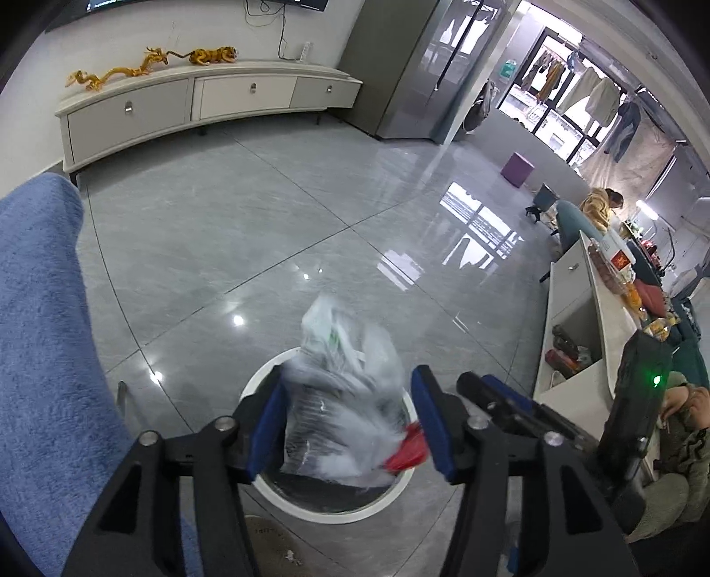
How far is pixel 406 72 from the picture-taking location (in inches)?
50.46

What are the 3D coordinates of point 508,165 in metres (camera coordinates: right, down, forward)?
(1.835, -1.564, 2.527)

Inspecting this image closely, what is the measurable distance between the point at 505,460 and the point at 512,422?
0.08 m

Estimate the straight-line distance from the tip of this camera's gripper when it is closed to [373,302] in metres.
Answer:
0.70

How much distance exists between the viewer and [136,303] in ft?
1.80

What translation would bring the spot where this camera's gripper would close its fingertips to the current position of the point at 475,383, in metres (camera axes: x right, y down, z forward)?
(0.094, 0.029, 0.052)

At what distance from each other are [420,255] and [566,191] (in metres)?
3.32

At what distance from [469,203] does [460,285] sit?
867mm

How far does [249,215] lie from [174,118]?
67.4cm

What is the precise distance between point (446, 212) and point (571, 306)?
2.720 ft

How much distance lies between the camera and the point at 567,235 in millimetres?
1472

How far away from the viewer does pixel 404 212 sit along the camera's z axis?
1.21 meters

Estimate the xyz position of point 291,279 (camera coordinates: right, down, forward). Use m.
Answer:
(-0.172, -0.054, 0.769)

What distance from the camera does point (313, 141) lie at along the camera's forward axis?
137.7cm

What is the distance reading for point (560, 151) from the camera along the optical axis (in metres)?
2.46

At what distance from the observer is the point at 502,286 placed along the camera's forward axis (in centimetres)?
115.5

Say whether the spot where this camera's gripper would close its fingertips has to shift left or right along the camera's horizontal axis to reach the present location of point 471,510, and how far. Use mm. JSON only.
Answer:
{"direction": "right", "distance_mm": 31}

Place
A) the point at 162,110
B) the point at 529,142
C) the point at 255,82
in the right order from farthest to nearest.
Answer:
the point at 529,142 > the point at 255,82 > the point at 162,110

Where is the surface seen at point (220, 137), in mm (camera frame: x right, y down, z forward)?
(-686, -842, 1123)

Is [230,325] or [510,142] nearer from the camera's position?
[230,325]

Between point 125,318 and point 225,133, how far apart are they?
114.2 centimetres

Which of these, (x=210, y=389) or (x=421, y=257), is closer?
(x=210, y=389)

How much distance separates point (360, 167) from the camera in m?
1.34

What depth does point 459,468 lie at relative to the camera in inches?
2.73

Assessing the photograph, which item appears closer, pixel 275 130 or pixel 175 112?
pixel 175 112

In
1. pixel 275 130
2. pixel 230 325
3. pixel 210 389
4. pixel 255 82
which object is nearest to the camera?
pixel 210 389

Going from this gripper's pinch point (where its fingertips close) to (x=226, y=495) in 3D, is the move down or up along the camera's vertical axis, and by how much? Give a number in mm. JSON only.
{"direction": "down", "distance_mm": 18}
